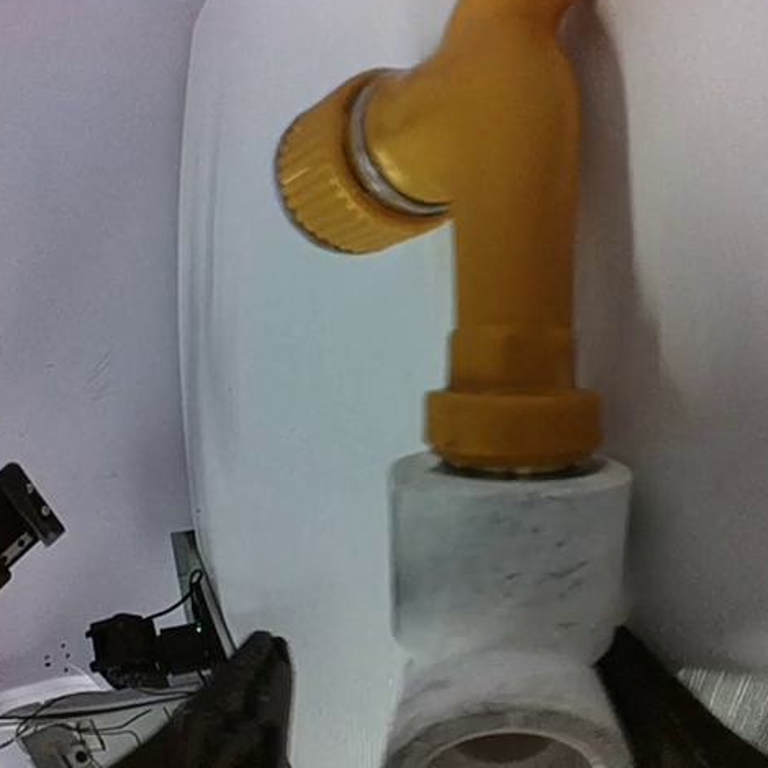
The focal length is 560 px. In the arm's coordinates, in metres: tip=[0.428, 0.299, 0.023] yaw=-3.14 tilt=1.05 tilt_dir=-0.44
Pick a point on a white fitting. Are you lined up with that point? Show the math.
White fitting: pixel (508, 539)
Spot straight below the gripper: (550, 620)
Offset right in the picture: about 0.021 m, ignoring height (the point only appears left of the landing spot because of the viewpoint)
Offset up in the picture: about 0.032 m
Picture right, in the arm's axes = (cos(yaw), sin(yaw)) = (cos(-3.14), sin(-3.14)) = (-1.000, -0.002)
Picture up, in the arm's axes = (-sin(yaw), cos(yaw)) = (0.002, -1.000)
Move = offset right * picture right + offset up * picture up = 0.021 * (-1.000, -0.002) + 0.032 * (0.002, -1.000) = (-0.021, -0.032) m
New position = tip + move = (0.428, 0.299) + (-0.021, -0.032) = (0.407, 0.267) m
Length of the move = sqrt((-0.021)^2 + (-0.032)^2) = 0.038 m
Lined up (within 0.02 m)? 0.038 >= 0.02, so no
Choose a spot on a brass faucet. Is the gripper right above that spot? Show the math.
Brass faucet: pixel (508, 228)
Spot straight below the gripper: (550, 620)
Offset right in the picture: about 0.012 m, ignoring height (the point only appears left of the landing spot because of the viewpoint)
Offset up in the picture: about 0.073 m
Picture right, in the arm's axes = (cos(yaw), sin(yaw)) = (cos(-3.14), sin(-3.14)) = (-1.000, -0.002)
Picture up, in the arm's axes = (-sin(yaw), cos(yaw)) = (0.002, -1.000)
Move = offset right * picture right + offset up * picture up = 0.012 * (-1.000, -0.002) + 0.073 * (0.002, -1.000) = (-0.012, -0.073) m
New position = tip + move = (0.428, 0.299) + (-0.012, -0.073) = (0.416, 0.226) m
Length of the move = sqrt((-0.012)^2 + (-0.073)^2) = 0.074 m
Lined up (within 0.02 m)? 0.074 >= 0.02, so no
